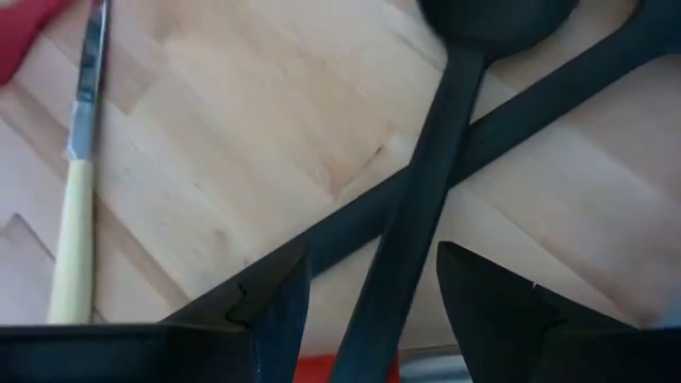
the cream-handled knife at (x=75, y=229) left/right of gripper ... left
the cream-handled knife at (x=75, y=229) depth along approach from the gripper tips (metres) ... 0.069
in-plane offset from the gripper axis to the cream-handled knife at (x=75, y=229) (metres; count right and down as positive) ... [-0.155, 0.025]
